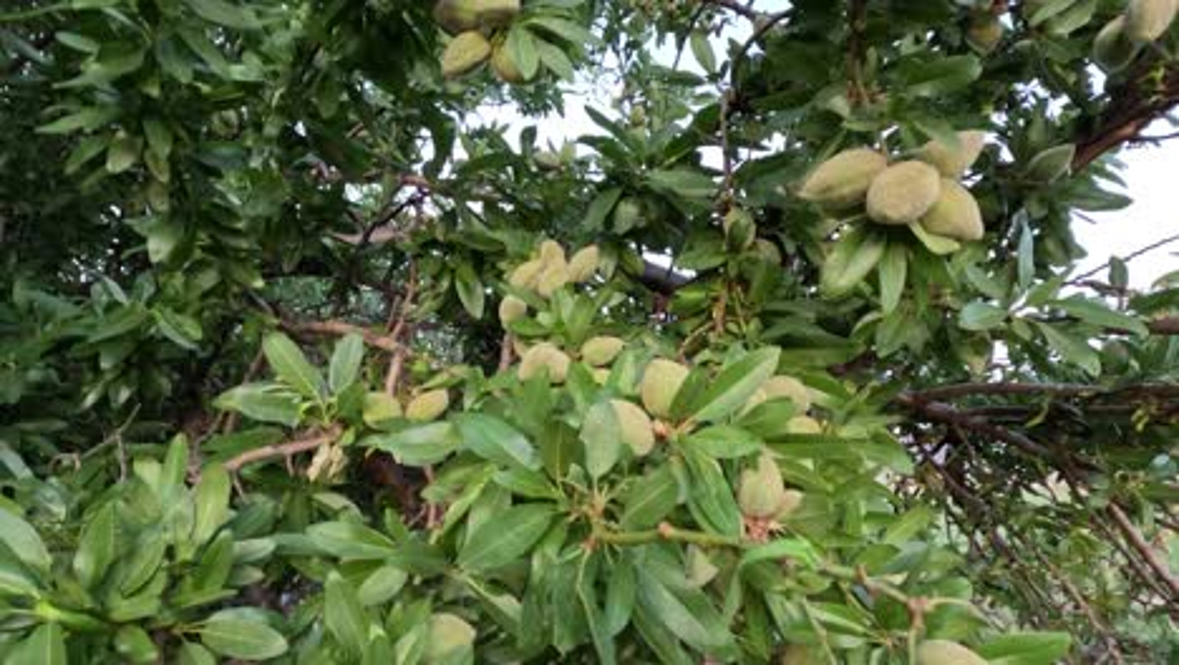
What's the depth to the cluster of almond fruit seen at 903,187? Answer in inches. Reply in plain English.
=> The cluster of almond fruit seen at 903,187 sits about 25.1 in away.
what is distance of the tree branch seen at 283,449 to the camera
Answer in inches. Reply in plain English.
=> Roughly 28.1 in from the viewpoint.
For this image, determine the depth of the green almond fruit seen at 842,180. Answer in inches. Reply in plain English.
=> That's 26.0 in.
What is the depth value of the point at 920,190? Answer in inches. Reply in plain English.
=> Roughly 25.1 in from the viewpoint.
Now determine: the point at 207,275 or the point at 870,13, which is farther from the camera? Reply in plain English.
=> It would be the point at 207,275.
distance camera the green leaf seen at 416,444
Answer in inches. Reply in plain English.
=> Looks like 25.0 in.
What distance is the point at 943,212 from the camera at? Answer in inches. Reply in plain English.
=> Its depth is about 25.7 in.
